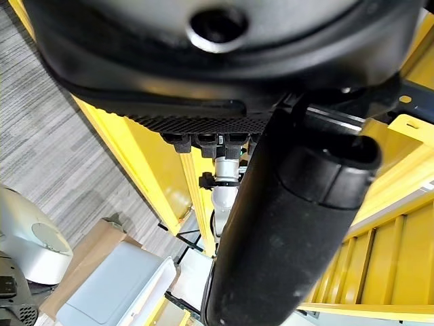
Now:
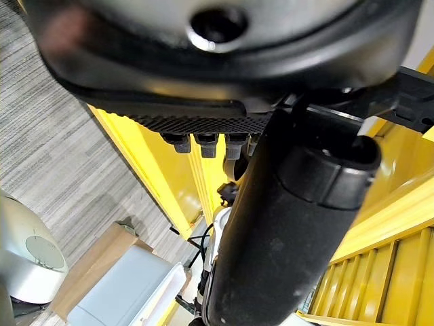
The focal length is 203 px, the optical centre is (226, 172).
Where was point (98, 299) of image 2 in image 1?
[88, 296]
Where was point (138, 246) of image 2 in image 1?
[127, 242]
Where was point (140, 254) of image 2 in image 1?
[130, 249]
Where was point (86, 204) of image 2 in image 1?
[72, 200]
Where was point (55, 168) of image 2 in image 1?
[39, 164]
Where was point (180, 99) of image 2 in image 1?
on the gripper
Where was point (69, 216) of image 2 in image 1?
[55, 214]
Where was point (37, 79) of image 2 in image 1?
[20, 73]
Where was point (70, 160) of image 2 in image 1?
[55, 156]
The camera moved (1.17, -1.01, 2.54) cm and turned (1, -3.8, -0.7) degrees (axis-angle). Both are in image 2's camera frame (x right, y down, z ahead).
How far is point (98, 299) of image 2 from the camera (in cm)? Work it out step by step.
Same point in image 1: (88, 296)
Lens distortion: small
Corrected for the turn = (88, 296) rotated by (-1, 3.8, 0.7) degrees = (104, 294)
Disparity in x = 104 − 98 = 6 px, too small to triangulate
Estimated depth ≈ 94.2 cm
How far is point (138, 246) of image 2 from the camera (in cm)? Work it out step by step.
Same point in image 1: (127, 242)
Lens distortion: small
Corrected for the turn = (127, 242) rotated by (-1, 3.8, 0.7) degrees = (142, 243)
Disparity in x = 142 − 138 = 4 px, too small to triangulate
Estimated depth ≈ 114.8 cm
